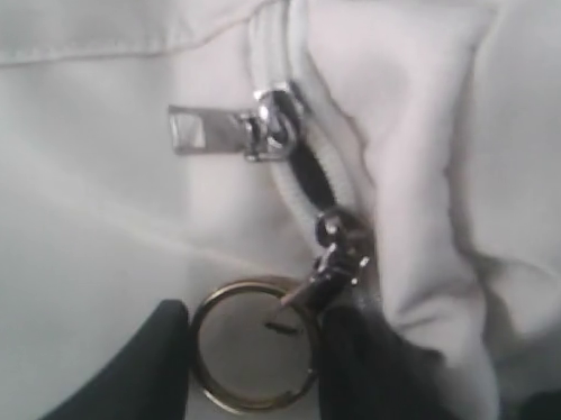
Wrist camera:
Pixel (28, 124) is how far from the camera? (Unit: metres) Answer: It's 0.134 m away.
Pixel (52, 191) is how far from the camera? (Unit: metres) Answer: It's 0.134 m away.
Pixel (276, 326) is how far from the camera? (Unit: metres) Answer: It's 0.105 m away.
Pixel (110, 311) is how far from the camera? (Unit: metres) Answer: It's 0.134 m away.
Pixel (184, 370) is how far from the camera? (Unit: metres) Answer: It's 0.106 m away.
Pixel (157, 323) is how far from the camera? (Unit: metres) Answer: It's 0.103 m away.
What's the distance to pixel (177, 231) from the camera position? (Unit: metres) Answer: Depth: 0.133 m.
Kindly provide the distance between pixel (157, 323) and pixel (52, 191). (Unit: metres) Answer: Around 0.053 m.
